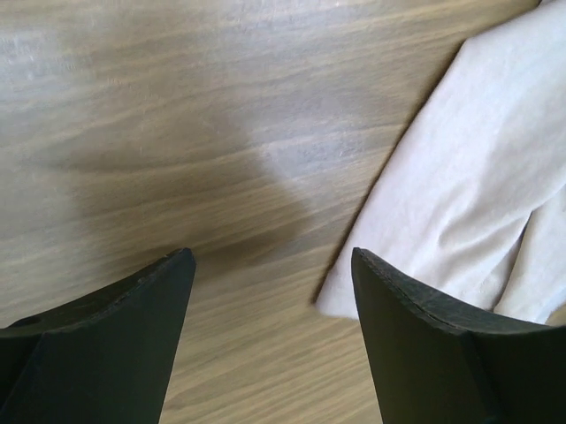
Question: Should the TCP slide left or right to align with the cloth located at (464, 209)?
Answer: right

Question: Work out how far the cloth is from the camera's viewpoint. Report lengths in centimetres. No need to be exact. Digits only.
Answer: 21

